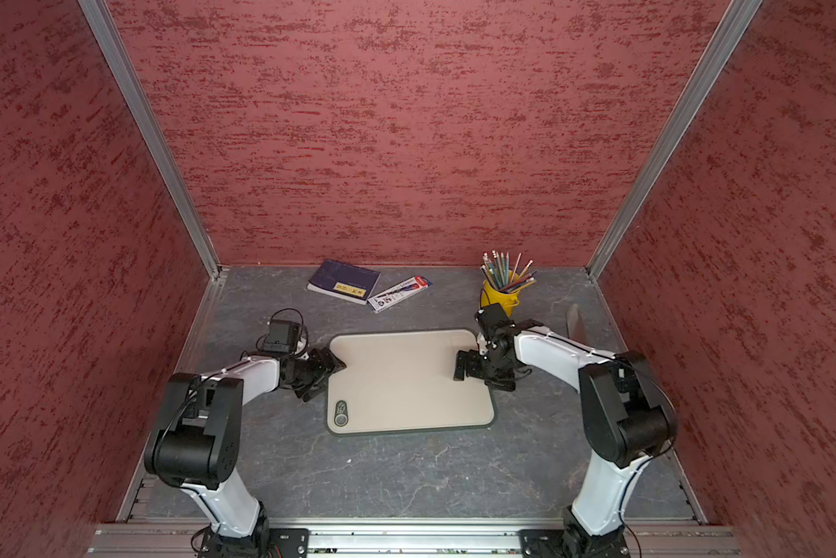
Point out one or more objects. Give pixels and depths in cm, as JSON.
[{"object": "dark purple book", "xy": [339, 280], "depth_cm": 118.7}]
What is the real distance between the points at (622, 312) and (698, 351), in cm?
29.3
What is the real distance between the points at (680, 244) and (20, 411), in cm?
130.8
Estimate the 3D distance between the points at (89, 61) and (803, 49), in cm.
125.0
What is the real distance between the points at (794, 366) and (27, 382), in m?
1.240
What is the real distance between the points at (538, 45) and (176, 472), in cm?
95.6
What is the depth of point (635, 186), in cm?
103.0
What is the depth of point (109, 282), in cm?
80.4
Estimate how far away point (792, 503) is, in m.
0.661
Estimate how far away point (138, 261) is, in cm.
89.4
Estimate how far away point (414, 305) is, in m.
1.152
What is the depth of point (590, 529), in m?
0.635
